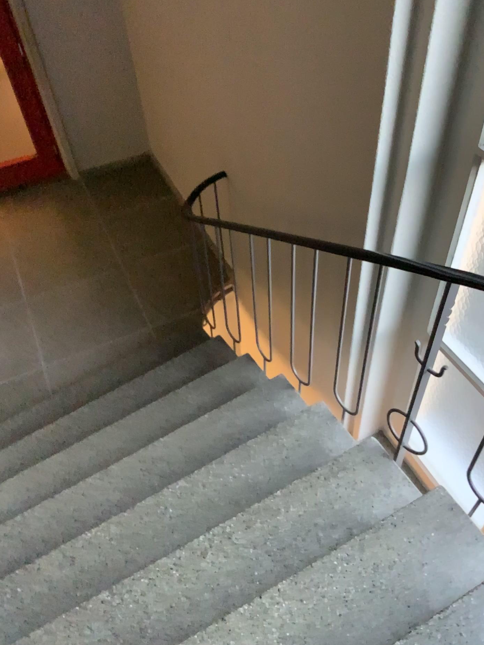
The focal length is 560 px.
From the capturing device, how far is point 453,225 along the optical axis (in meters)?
1.94

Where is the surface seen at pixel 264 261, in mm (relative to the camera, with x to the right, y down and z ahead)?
(110, -300, 2772)

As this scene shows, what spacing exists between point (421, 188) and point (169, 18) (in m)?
2.12

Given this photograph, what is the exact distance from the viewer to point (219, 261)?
9.82 feet

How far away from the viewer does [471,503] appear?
105 inches

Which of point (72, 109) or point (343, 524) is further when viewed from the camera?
point (72, 109)

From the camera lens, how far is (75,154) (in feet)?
15.9

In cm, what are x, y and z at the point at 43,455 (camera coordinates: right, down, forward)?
(-99, 67, 282)

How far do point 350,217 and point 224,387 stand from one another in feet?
3.78

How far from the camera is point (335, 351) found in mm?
2702

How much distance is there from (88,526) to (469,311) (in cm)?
171

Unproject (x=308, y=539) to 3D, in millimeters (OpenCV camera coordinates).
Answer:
(222, 723, 1881)

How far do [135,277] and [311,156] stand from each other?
220cm

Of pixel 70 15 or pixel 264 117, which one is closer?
pixel 264 117

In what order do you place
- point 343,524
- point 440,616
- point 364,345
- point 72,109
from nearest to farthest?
1. point 440,616
2. point 343,524
3. point 364,345
4. point 72,109

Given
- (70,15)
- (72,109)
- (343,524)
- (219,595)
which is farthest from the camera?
(72,109)

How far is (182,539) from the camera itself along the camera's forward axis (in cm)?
205

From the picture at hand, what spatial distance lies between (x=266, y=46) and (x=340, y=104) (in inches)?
21.8

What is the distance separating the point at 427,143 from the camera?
70.9 inches

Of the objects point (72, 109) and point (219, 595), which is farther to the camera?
point (72, 109)

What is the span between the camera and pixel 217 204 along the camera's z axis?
11.9 feet

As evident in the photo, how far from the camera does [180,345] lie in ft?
11.7

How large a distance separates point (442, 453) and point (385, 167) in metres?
1.85
